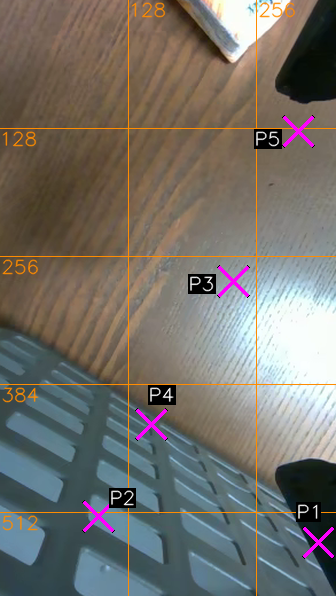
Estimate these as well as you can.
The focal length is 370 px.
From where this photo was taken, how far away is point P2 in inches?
~4.4 in
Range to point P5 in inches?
~10.5 in
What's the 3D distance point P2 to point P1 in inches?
~2.6 in
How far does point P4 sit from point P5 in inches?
~9.0 in
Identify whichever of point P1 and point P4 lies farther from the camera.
Point P4
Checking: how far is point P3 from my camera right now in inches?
~11.0 in
